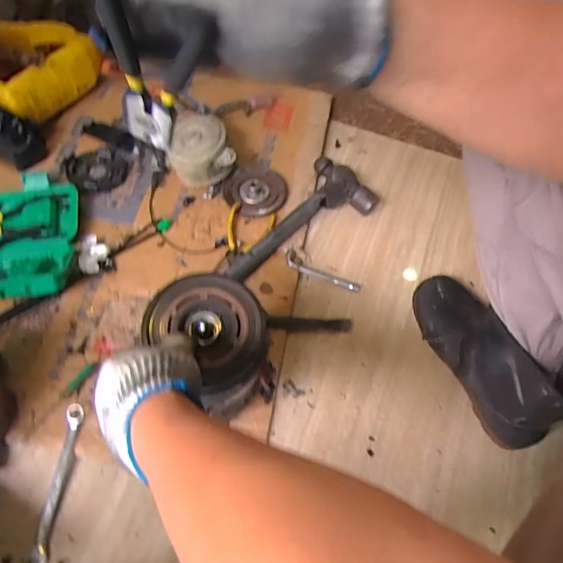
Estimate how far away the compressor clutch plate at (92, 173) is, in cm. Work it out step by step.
Edge pixels: (65, 177), (130, 161)
Physical size across the line of sight ≈ 10.4 cm
Apparent size = sqrt((130 - 65)^2 + (177 - 161)^2) = 67 px
Focal length ≈ 480 px
Depth = focal length * physical size / apparent size = 480 * 10.4 / 67 = 74.5 cm
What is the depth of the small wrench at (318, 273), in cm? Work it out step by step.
Edge pixels: (286, 253), (358, 292)
Physical size across the line of sight ≈ 12.0 cm
Apparent size = sqrt((358 - 286)^2 + (292 - 253)^2) = 82 px
Depth = focal length * physical size / apparent size = 480 * 12.0 / 82 = 70.2 cm
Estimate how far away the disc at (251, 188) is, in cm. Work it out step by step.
Edge pixels: (222, 192), (288, 192)
Physical size across the line of sight ≈ 10.4 cm
Apparent size = 288 - 222 = 66 px
Depth = focal length * physical size / apparent size = 480 * 10.4 / 66 = 75.6 cm
